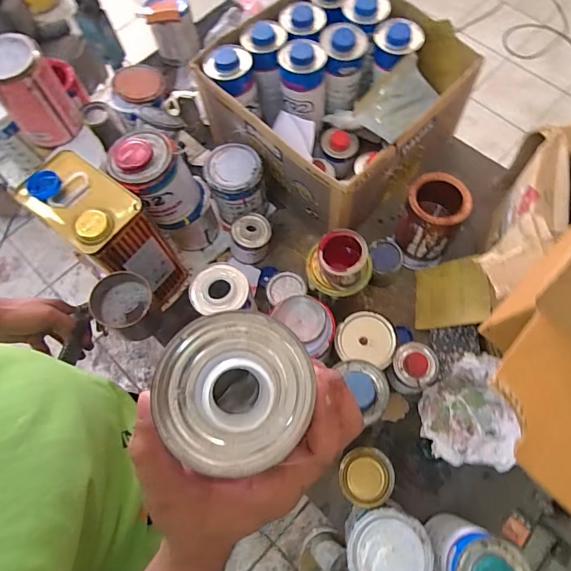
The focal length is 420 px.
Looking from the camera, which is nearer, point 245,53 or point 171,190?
point 171,190

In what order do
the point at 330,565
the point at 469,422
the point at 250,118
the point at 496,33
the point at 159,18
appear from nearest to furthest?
the point at 469,422 → the point at 250,118 → the point at 159,18 → the point at 330,565 → the point at 496,33

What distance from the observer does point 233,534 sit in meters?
0.231

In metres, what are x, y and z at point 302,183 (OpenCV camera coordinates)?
(0.030, -0.176, 0.722)

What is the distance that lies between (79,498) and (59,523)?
3.5 centimetres

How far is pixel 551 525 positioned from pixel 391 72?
1.368 metres

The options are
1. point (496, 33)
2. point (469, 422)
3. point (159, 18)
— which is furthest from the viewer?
point (496, 33)

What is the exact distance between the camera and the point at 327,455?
0.207 meters

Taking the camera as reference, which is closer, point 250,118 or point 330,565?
point 250,118

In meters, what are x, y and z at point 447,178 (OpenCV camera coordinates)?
(0.291, -0.191, 0.732)

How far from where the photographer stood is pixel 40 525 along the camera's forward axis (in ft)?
0.902

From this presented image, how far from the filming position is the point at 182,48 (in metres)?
1.040

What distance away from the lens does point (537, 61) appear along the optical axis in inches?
82.52

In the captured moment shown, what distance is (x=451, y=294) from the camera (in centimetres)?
72.7

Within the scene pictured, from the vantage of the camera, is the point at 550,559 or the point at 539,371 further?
the point at 550,559

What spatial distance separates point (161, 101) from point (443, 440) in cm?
80.5

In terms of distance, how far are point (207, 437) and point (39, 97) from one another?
29.07 inches

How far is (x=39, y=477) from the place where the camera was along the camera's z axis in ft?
0.992

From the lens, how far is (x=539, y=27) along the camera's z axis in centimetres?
216.2

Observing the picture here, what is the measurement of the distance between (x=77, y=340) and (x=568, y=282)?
670mm

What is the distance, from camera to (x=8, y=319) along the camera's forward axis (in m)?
0.568

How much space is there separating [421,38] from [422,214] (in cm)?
33.9

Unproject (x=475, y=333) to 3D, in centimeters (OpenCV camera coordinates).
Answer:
(33.5, 8.6, 71.6)
